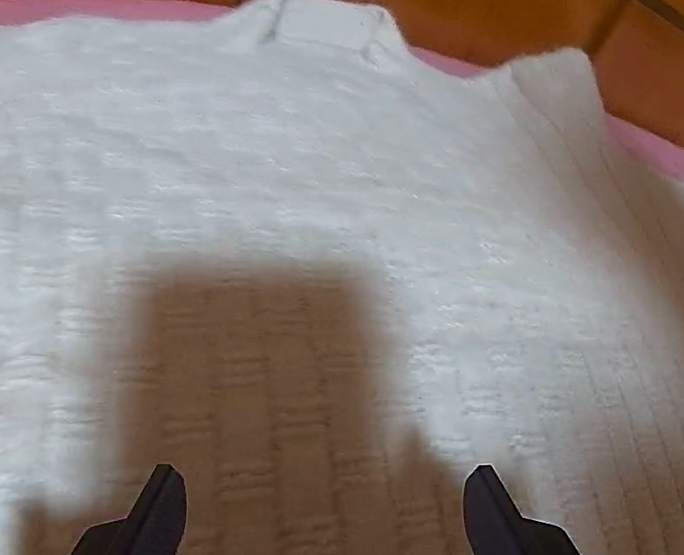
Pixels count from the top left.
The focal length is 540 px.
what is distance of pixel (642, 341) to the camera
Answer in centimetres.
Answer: 24 centimetres.
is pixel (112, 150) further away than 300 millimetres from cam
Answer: Nope.
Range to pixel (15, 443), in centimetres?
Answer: 12 centimetres.
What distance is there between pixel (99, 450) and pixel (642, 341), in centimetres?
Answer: 25 centimetres.
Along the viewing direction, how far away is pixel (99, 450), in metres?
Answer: 0.13 metres.
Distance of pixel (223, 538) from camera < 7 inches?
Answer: Yep.
